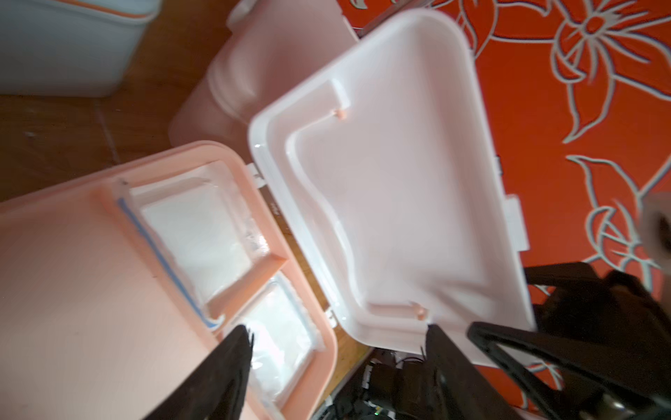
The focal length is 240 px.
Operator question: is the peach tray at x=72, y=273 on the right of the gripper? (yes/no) No.
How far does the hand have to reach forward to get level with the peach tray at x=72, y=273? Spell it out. Three centimetres.
